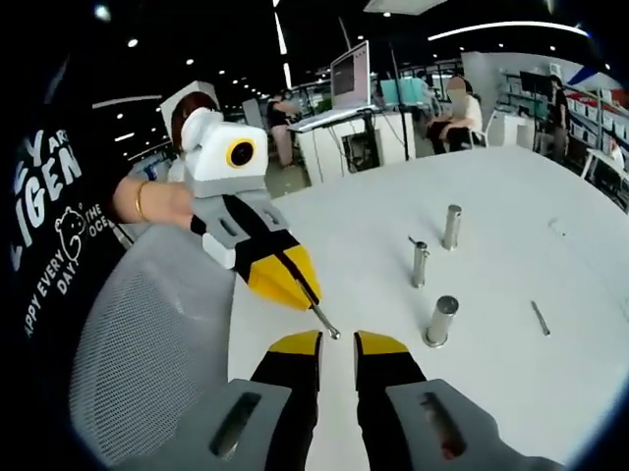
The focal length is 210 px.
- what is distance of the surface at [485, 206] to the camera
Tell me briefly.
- Estimated at 12.6 inches.
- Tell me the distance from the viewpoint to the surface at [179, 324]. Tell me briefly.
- Close to 8.0 inches.
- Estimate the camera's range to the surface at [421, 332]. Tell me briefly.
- Roughly 7.4 inches from the viewpoint.
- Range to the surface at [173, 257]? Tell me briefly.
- It's 9.8 inches away.
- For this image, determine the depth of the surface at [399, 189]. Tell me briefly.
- Looks like 17.3 inches.
